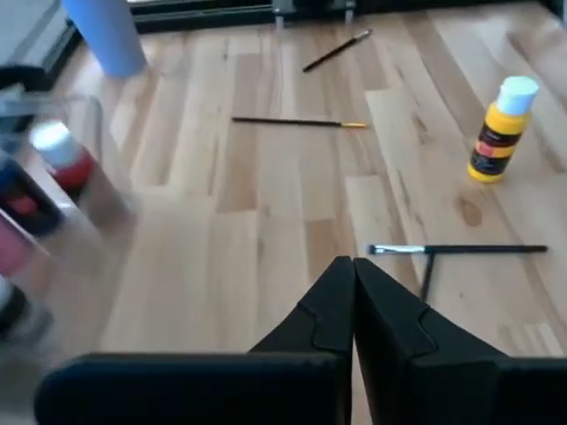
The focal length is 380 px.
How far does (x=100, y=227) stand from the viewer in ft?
1.227

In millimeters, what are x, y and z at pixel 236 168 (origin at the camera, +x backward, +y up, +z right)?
(-406, 46, -48)

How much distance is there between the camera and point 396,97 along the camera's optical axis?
0.455m

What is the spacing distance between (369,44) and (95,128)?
385 millimetres

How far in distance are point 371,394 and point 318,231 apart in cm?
26.3

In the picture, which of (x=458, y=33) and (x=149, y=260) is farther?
(x=458, y=33)

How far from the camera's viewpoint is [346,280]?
0.286ft

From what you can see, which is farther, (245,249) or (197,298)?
(245,249)

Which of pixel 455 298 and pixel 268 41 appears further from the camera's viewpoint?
pixel 268 41

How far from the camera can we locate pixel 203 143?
43.7cm

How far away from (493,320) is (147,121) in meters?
0.423

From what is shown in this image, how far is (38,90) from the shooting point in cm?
51.6

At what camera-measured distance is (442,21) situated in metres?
0.561

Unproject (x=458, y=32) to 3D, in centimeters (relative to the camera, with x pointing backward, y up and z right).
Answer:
(-53.7, 26.4, 25.7)

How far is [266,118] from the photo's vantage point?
44.9cm

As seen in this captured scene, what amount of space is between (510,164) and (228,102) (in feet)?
1.084

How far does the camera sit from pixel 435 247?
313 millimetres
